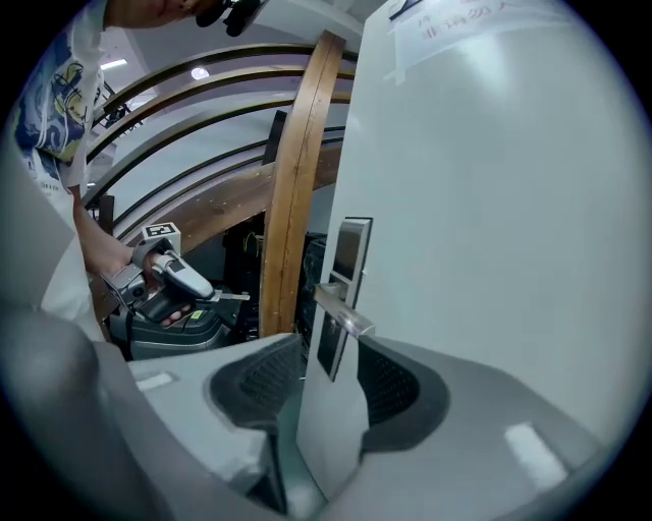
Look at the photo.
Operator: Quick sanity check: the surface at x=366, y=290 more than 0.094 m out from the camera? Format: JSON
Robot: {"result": true}
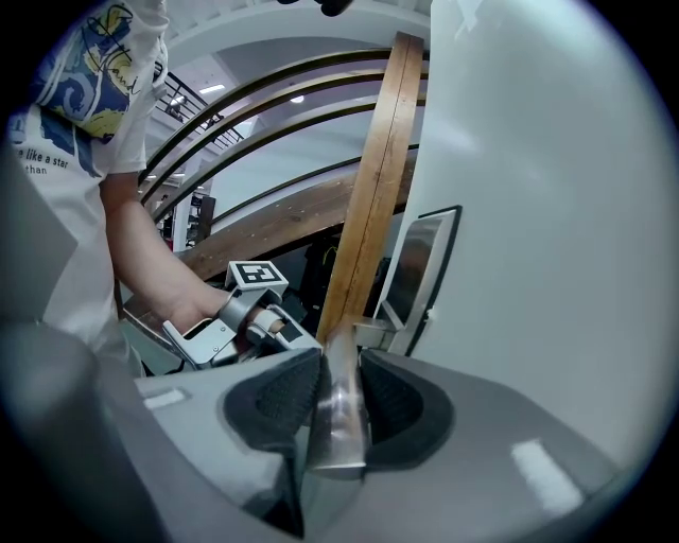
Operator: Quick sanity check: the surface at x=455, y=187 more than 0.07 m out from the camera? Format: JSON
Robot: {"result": true}
